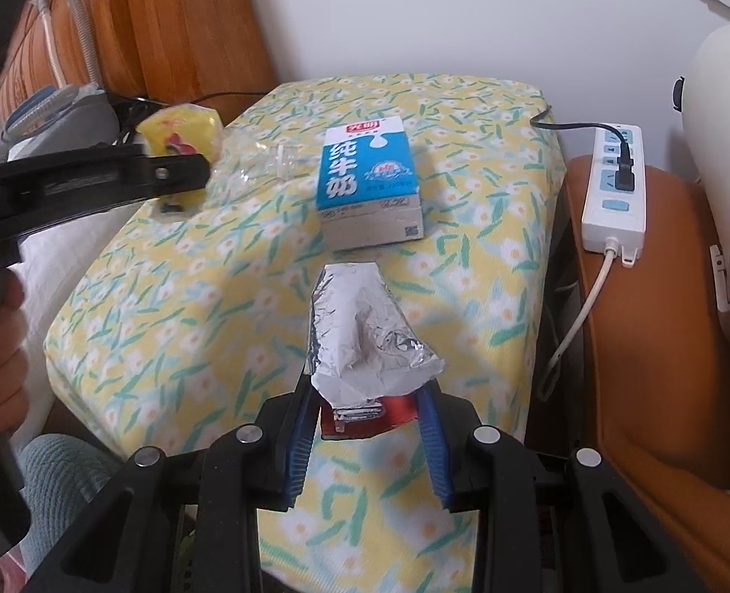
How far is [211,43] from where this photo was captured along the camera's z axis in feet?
1.144

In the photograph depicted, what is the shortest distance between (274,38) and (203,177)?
46.5 centimetres

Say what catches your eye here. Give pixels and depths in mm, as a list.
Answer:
- foil wrapper [367,336]: 104 mm

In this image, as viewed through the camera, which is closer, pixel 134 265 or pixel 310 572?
pixel 310 572

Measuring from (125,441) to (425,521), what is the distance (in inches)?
7.47

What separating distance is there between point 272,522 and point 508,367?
0.142 meters

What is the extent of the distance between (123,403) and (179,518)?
0.577 feet

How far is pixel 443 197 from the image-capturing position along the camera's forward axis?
0.242 meters

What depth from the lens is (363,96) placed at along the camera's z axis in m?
0.375

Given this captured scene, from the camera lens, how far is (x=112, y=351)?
0.702 ft

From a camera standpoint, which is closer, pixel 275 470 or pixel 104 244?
pixel 275 470

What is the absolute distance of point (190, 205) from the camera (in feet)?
0.511

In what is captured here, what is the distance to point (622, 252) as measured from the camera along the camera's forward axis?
0.222m

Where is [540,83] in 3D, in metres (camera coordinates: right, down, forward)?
(0.239, -0.287, 0.356)

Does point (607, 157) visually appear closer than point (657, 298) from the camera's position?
No

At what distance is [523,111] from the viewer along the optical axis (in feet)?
0.990

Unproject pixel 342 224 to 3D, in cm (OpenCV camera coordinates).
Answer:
(-1.4, -4.4, 20.8)

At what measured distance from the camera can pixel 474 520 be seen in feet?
0.436
